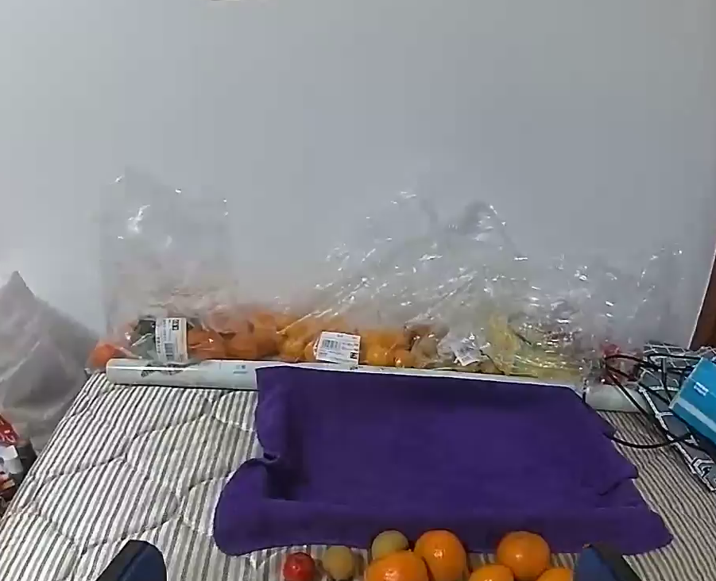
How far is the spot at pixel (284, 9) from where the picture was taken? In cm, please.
Approximately 55.4cm
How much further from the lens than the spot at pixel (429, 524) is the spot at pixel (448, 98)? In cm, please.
Approximately 27.3cm
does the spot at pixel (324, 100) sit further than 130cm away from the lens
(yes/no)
No
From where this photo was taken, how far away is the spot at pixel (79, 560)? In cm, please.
Approximately 29.6cm
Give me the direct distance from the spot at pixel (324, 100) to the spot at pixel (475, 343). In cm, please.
Approximately 36.1cm
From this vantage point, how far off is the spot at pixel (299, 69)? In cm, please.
Approximately 58.2cm
